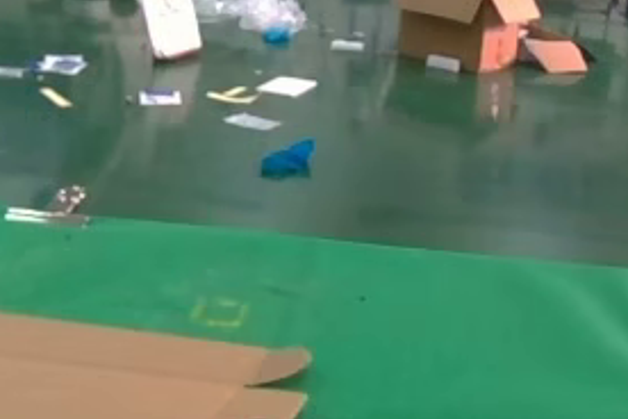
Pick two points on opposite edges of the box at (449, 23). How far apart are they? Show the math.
True size ≈ 59.4 cm
Endpoints: (402, 18), (520, 32)
Size in pixels = √((520 − 402)² + (32 − 18)²) = 119 px
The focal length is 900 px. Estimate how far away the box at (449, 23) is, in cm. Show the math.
Depth = focal length × true size / size in pixels = 900 × 59.4 / 119 = 449.2 cm
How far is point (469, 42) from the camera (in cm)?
436.5
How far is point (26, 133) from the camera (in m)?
3.132
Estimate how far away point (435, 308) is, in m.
0.704
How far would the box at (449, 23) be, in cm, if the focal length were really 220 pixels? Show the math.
Depth = focal length × true size / size in pixels = 220 × 59.4 / 119 = 109.8 cm
